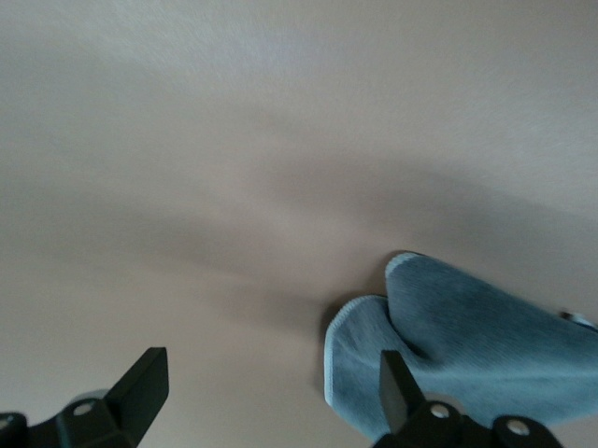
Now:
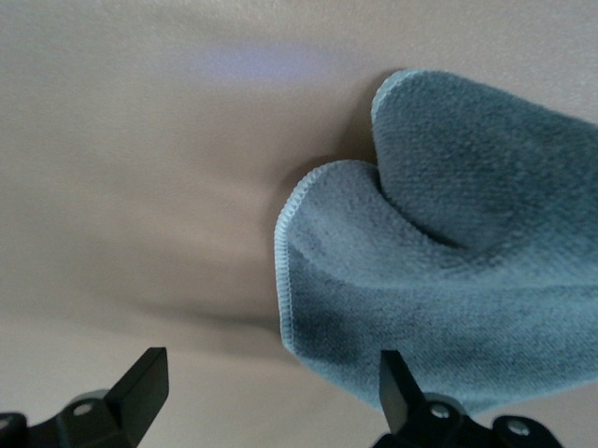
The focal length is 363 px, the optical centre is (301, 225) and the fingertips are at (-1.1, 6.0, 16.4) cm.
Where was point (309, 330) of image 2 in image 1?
[342, 391]
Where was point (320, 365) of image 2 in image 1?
[347, 413]
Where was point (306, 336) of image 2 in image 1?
[339, 395]
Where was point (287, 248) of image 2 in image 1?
[332, 341]
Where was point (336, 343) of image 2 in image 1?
[357, 400]
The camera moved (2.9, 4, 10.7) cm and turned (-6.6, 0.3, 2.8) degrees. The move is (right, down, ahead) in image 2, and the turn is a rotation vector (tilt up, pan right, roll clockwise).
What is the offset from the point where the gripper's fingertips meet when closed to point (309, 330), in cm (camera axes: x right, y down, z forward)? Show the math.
In image 1: (342, 391)
Lens distortion: small
With the camera's turn undone = (342, 391) rotated by (6.6, -0.3, -2.8) degrees = (345, 341)
Shift in x = 345 - 309 = 36 px
Pixels from centre = 345 - 301 = 44 px
Depth = (focal length × move right - pixels from centre × move ahead) / shift = (363 × 2.9 - 44 × 10.7) / 36 = (1052.7 - 470.8) / 36 = 581.9 / 36 = 16.2 cm
Right of the camera = (x - centre x) × depth / focal length = (309 - 301) × 16.2 / 363 = 0.4 cm
Down from the camera = (y - centre y) × depth / focal length = (330 - 225) × 16.2 / 363 = 4.7 cm
Offset = (right, down, depth) - fingertips = (0.4, 4.7, 16.2) - (-1.1, 6.0, 16.4) = (1.5, -1.3, -0.2) cm
Is that point where the fingertips would close? maybe
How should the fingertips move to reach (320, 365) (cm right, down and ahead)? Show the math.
In image 1: (347, 413)
Lens distortion: small
With the camera's turn undone = (347, 413) rotated by (6.6, -0.3, -2.8) degrees = (351, 360)
Shift in x = 351 - 320 = 31 px
Pixels from centre = 351 - 301 = 50 px
Depth = (focal length × move right - pixels from centre × move ahead) / shift = (363 × 2.9 - 50 × 10.7) / 31 = (1052.7 - 535) / 31 = 517.7 / 31 = 16.7 cm
Right of the camera = (x - centre x) × depth / focal length = (320 - 301) × 16.7 / 363 = 0.9 cm
Down from the camera = (y - centre y) × depth / focal length = (365 - 225) × 16.7 / 363 = 6.4 cm
Offset = (right, down, depth) - fingertips = (0.9, 6.4, 16.7) - (-1.1, 6.0, 16.4) = (2.0, 0.4, 0.3) cm
Is that point where the fingertips would close? yes
